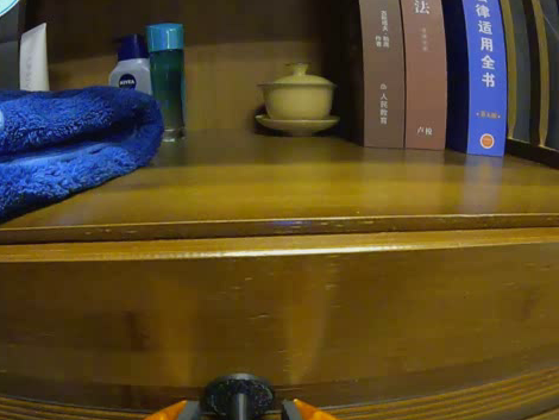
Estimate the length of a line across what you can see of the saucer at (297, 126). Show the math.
Physical size ≈ 7.1 cm
Edge pixels: (259, 124), (333, 125)
Apparent size = √((333 − 259)² + (125 − 124)²) = 74 px
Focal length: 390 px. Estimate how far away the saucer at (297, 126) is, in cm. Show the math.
Depth = focal length × physical size / apparent size = 390 × 7.1 / 74 = 37.4 cm
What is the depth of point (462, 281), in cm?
12.5
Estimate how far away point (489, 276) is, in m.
0.12
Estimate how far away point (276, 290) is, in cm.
12.6
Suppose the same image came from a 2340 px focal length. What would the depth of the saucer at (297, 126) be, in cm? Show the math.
Depth = focal length × physical size / apparent size = 2340 × 7.1 / 74 = 224.5 cm
